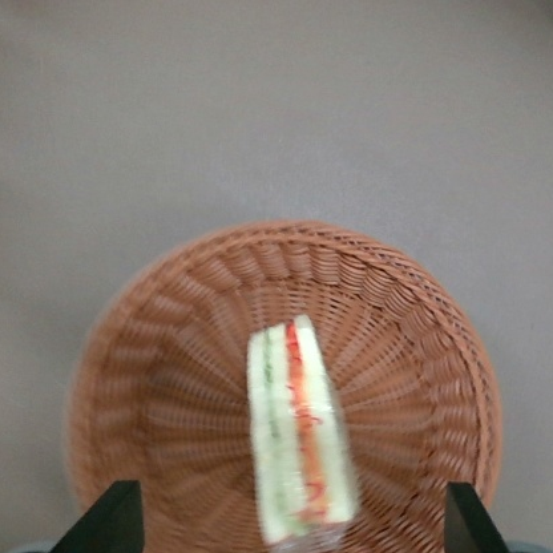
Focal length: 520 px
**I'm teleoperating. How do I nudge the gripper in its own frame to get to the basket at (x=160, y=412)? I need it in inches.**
4.6 inches to the left; 1.9 inches down; 8.5 inches forward.

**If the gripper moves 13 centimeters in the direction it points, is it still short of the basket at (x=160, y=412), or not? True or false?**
True.

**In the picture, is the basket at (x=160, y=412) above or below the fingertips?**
Above.

